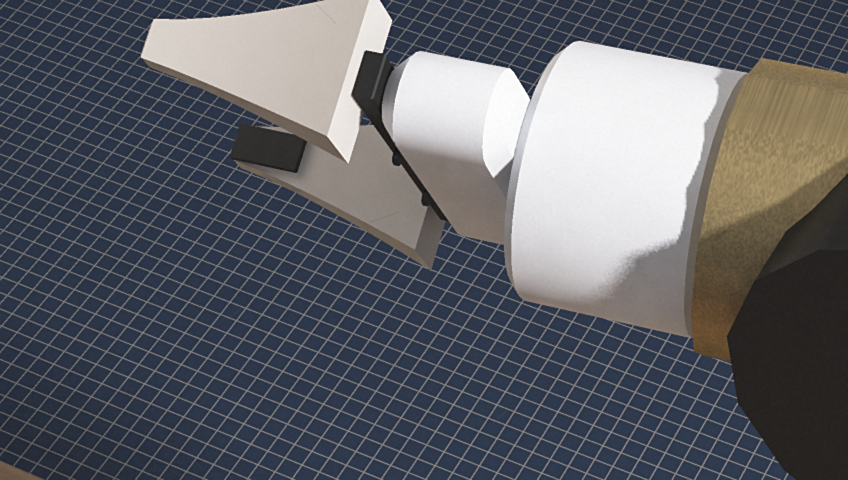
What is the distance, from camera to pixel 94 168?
2.08 m

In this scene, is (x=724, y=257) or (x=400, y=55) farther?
(x=400, y=55)

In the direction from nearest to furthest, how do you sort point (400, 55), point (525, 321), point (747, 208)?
point (747, 208)
point (525, 321)
point (400, 55)

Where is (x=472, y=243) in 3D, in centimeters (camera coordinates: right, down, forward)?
(4.0, 0.3, 201.5)

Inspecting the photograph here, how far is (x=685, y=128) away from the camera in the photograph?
597 millimetres

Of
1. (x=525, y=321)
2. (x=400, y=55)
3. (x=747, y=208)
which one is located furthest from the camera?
(x=400, y=55)

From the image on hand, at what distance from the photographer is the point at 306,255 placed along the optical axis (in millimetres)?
2008

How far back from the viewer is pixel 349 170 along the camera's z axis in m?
0.69

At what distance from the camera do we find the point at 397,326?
1.95 meters

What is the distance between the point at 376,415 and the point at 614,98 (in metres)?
1.29

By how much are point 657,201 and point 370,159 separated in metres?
0.12

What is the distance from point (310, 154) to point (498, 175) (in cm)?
9.9

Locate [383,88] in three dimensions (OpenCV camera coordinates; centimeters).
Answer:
(-1.0, -3.8, 60.6)

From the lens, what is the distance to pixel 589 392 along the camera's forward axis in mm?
1899

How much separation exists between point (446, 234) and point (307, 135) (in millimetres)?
1417

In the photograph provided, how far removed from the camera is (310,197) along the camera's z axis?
69.7 centimetres

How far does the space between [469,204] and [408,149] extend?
0.133 ft

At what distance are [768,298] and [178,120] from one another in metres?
1.59

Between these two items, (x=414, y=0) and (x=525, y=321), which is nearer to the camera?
(x=525, y=321)

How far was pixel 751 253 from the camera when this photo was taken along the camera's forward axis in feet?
1.92

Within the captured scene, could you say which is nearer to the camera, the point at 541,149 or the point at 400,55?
the point at 541,149

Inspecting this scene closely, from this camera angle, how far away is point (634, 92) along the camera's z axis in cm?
60.6

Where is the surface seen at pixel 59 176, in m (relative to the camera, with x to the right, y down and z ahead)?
(-0.313, -0.055, 2.078)
